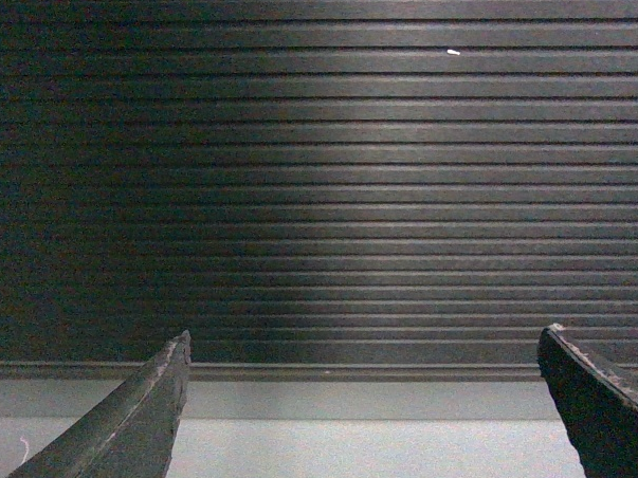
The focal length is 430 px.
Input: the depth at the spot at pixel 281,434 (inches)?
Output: Around 27.3 inches
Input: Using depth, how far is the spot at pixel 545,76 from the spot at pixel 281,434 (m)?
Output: Around 0.623 metres
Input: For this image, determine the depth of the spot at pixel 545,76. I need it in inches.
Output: Around 16.2 inches
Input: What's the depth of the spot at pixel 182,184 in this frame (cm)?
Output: Around 47.3 centimetres
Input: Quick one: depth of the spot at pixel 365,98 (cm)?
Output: Around 42.4 centimetres
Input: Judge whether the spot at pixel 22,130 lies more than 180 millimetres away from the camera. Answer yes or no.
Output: Yes
